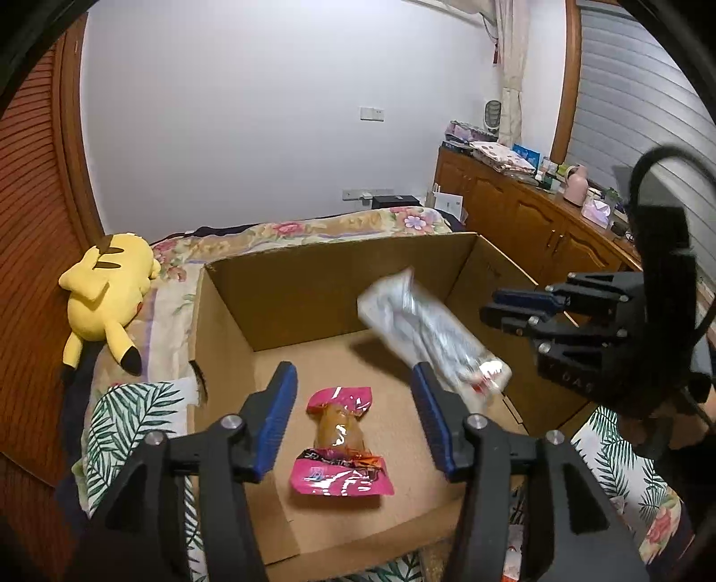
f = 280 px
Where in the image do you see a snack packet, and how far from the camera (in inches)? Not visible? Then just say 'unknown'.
column 343, row 443, 8 inches
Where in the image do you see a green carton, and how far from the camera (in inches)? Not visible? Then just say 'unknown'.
unknown
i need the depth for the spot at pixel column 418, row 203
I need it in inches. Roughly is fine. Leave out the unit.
77
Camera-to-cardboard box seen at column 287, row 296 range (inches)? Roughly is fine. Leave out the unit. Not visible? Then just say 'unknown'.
11
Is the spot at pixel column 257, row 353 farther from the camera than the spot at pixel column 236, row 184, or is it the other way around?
spot at pixel column 236, row 184
